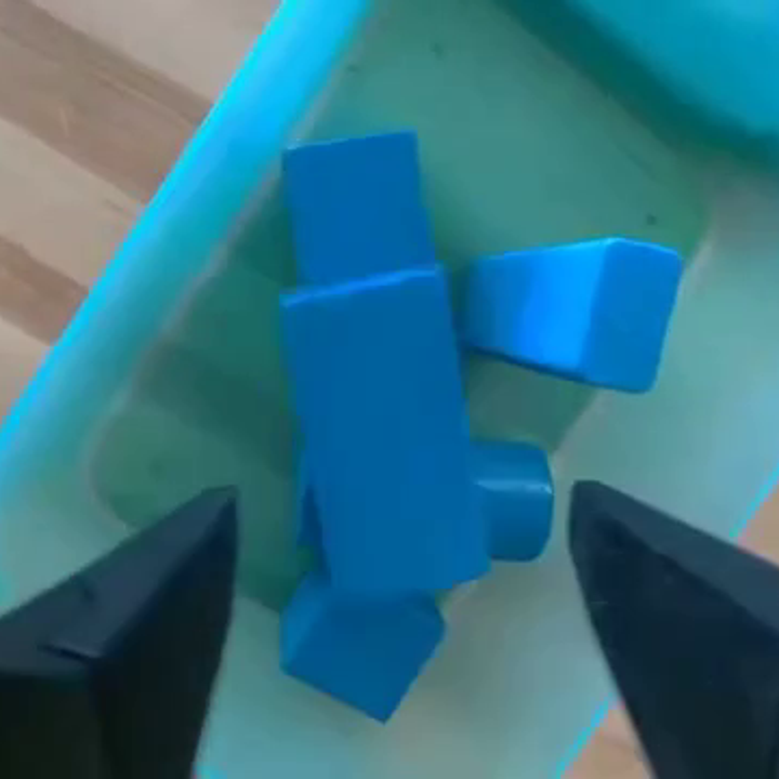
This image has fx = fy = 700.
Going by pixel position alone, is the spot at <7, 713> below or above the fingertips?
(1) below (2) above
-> 1
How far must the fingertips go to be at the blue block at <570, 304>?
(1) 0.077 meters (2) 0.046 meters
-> 2
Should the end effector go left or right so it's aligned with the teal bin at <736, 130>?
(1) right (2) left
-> 1
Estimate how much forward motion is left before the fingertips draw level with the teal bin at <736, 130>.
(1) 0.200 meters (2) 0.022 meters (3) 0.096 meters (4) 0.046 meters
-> 3
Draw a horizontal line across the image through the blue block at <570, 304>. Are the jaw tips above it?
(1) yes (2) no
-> 2
